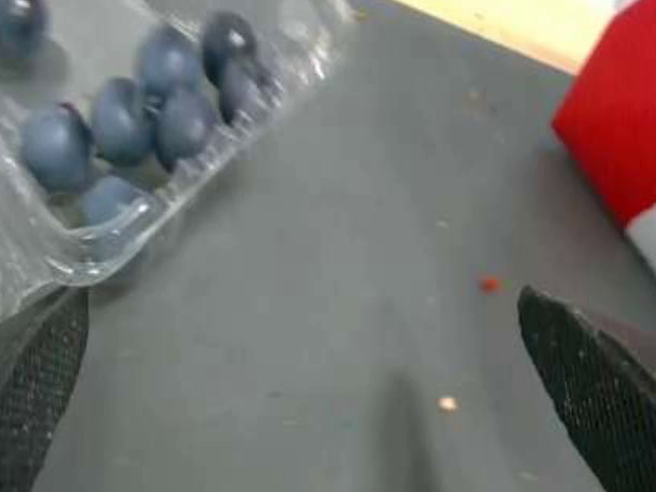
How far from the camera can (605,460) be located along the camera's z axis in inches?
3.94

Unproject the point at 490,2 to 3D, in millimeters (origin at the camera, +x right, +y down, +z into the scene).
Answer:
(134, -153, 461)

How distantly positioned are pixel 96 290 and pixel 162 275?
1.8cm

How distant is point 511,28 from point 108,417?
1.346 feet

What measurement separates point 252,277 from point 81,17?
0.127 metres

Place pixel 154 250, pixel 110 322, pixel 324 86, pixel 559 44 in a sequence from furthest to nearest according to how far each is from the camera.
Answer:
pixel 559 44
pixel 324 86
pixel 154 250
pixel 110 322

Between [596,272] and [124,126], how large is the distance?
0.638 ft

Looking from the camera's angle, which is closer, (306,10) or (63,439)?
(63,439)

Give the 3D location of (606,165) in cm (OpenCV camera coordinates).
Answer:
(13.0, -2.8, 26.4)

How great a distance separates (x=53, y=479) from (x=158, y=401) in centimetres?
2.7

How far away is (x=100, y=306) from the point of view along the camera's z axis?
12.8 centimetres

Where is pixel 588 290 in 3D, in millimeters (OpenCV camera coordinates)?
(102, 14, 220)

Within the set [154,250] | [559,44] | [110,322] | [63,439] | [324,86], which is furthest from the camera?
[559,44]

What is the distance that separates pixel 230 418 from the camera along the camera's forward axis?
0.123 meters

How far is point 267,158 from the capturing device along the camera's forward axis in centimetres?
19.6

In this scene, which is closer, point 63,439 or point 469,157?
point 63,439

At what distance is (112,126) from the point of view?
5.94 inches

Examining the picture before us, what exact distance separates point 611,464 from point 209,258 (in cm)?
10.5

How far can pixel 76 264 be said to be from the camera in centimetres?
13.2

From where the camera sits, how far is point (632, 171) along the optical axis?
25.0 cm

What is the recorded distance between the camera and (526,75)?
361 mm

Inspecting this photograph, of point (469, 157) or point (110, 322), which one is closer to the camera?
point (110, 322)

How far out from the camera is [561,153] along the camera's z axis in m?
0.297
